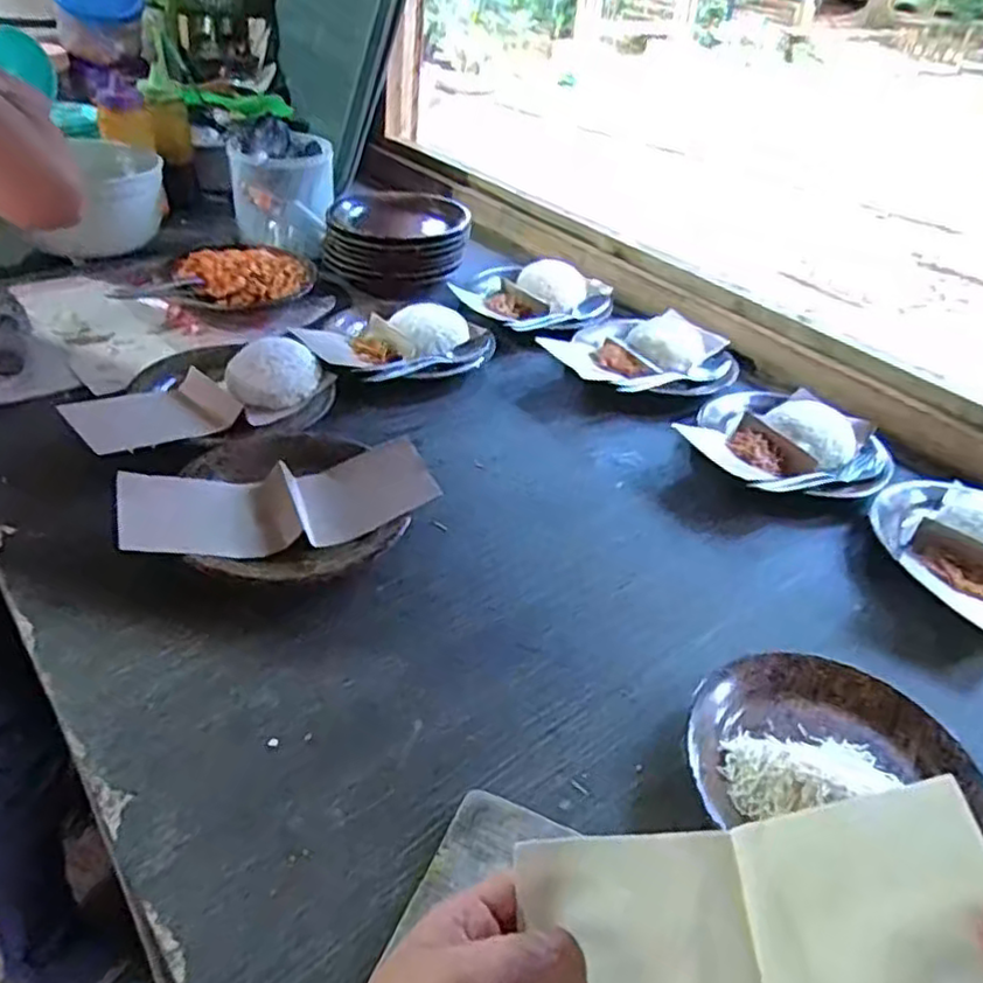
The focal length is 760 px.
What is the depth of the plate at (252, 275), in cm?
94.7
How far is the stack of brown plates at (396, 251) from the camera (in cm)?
106.8
